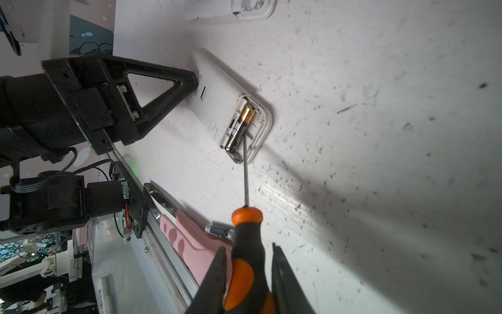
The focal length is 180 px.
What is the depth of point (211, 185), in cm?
19.5
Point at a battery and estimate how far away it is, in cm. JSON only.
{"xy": [248, 111], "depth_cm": 14.1}
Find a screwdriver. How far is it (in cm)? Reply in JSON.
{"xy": [250, 299], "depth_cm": 6.2}
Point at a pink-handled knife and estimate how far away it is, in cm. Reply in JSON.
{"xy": [196, 246], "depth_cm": 17.3}
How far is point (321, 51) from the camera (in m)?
0.116
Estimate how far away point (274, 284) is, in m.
0.065
